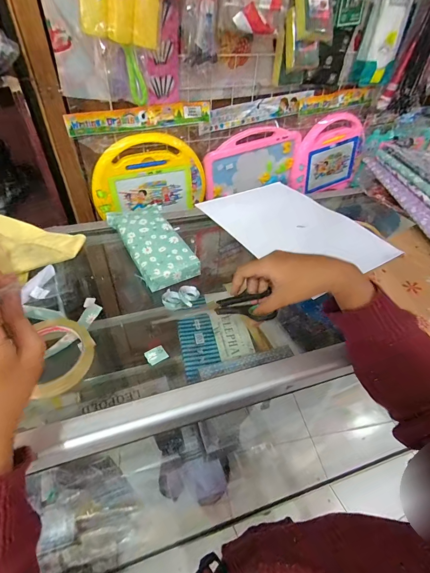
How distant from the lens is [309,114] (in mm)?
835

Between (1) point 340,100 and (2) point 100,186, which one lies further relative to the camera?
(1) point 340,100

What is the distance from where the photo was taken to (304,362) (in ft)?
1.295

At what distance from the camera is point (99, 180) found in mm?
725

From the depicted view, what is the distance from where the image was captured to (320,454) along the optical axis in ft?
4.022

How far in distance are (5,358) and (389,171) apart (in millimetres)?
766

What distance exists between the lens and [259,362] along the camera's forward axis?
0.522 meters

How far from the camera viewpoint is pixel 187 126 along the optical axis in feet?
2.357

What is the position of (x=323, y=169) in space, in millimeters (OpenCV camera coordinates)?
(339, -365, 961)

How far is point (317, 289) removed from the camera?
32.5cm

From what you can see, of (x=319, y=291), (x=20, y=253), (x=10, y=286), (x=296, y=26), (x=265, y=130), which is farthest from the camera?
(x=265, y=130)

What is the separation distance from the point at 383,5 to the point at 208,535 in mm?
1541

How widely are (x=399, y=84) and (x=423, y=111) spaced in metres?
0.219

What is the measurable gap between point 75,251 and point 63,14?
40.3cm

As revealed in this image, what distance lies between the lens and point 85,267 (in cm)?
91.9

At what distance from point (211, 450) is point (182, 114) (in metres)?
0.680

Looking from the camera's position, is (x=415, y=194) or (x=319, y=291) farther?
(x=415, y=194)

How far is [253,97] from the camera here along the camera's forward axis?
75.3cm

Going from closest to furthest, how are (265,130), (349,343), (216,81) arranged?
1. (349,343)
2. (216,81)
3. (265,130)

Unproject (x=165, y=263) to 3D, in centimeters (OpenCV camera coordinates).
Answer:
(-7.2, -3.4, 45.0)

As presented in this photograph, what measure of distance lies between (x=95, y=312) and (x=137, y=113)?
0.483m

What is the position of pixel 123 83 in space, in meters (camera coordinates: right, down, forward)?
(-0.182, -0.401, 0.609)

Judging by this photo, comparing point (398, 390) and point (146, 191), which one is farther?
point (146, 191)
